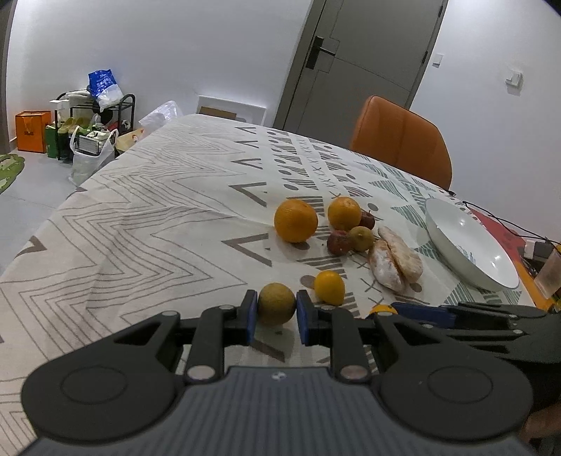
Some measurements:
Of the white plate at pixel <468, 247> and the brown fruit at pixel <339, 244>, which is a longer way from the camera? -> The white plate.
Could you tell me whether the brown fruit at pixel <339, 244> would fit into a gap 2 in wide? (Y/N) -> Y.
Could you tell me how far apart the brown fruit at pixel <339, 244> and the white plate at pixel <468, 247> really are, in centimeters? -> 29.2 cm.
